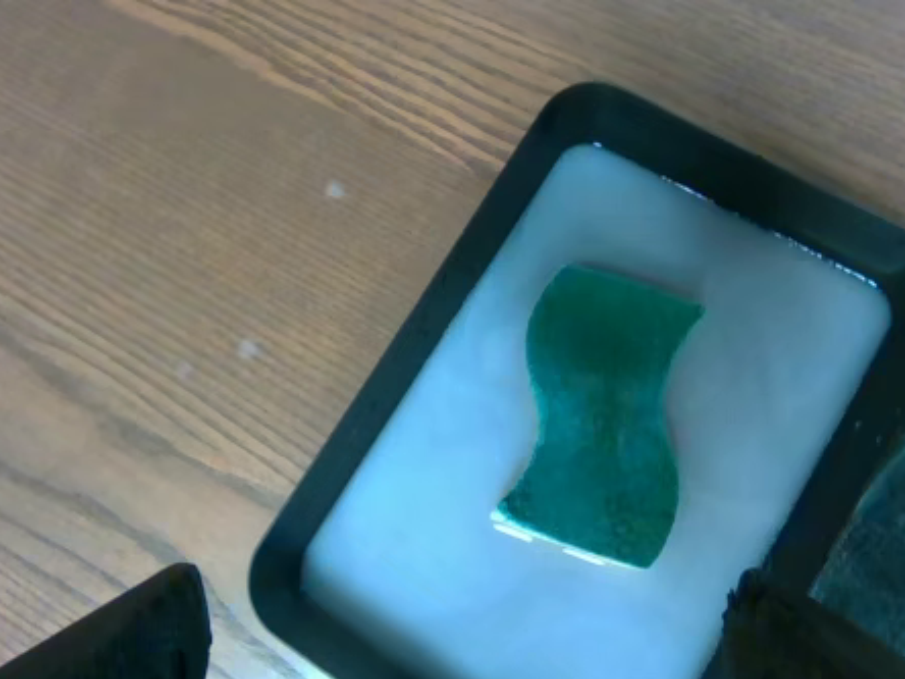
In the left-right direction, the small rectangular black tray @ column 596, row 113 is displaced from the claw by 5.7 cm to the right.
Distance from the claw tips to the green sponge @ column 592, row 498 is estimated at 17.4 cm.
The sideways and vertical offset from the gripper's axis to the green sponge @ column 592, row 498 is 4.9 cm to the right and 8.9 cm down.
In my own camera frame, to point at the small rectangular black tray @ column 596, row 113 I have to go up.
